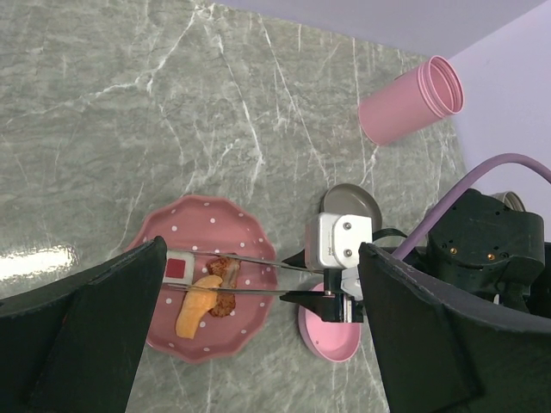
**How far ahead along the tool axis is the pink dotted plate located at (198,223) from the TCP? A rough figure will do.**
Something like 17 centimeters.

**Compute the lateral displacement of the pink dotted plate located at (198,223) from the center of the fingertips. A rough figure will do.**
9 centimeters to the left to line up with the pink dotted plate located at (198,223).

